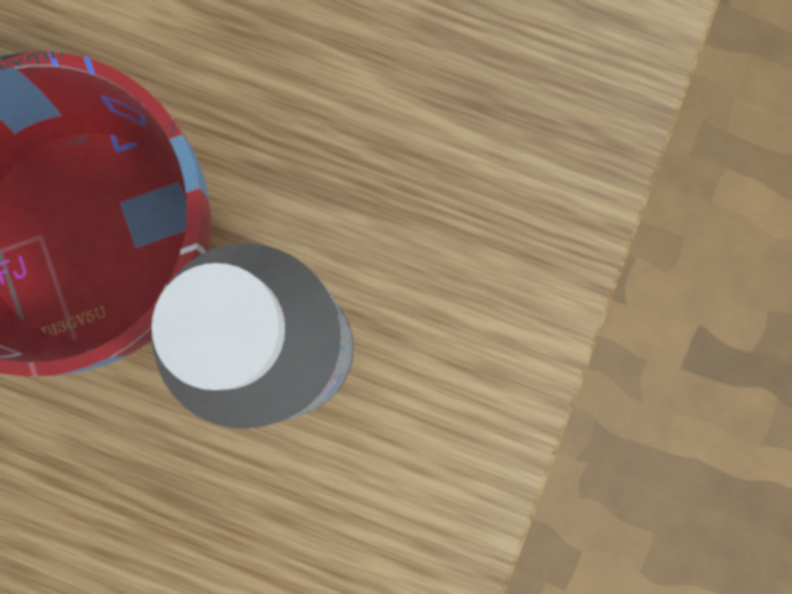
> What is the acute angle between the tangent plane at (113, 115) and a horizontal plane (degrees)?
75 degrees
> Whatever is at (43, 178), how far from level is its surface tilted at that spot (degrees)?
0 degrees
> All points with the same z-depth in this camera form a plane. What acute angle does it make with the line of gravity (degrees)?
85 degrees
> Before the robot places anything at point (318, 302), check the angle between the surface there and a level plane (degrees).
66 degrees
